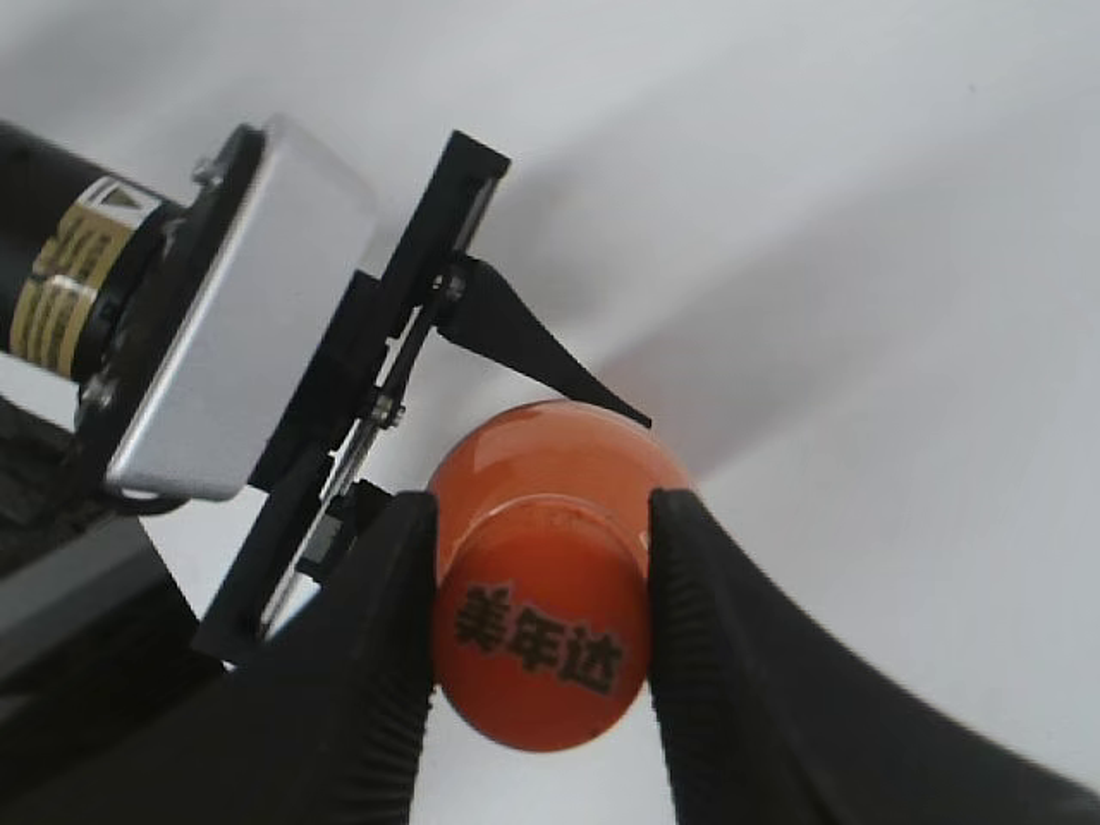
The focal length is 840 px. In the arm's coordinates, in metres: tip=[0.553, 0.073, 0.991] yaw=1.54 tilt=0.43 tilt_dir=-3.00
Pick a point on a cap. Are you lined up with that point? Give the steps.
Cap: at (545, 647)
Going straight down, the gripper lands at: (546, 557)
Error right in the picture ≈ 0.000 m
Error up in the picture ≈ -0.009 m
Picture right, in the arm's axes = (cos(yaw), sin(yaw)) = (cos(1.54), sin(1.54)) = (0.031, 1.000)
Picture up, in the arm's axes = (-sin(yaw), cos(yaw)) = (-1.000, 0.031)
Move = error right × picture right + error up × picture up = 0.000 × (0.031, 1.000) + (-0.009) × (-1.000, 0.031) = (0.009, 0.000) m
Goal = tip + move = (0.553, 0.073) + (0.009, 0.000) = (0.562, 0.073) m
Length of the move = √(0.009² + 0.000²) = 0.009 m
Lined up (within 0.02 m)? 0.009 < 0.02, so yes
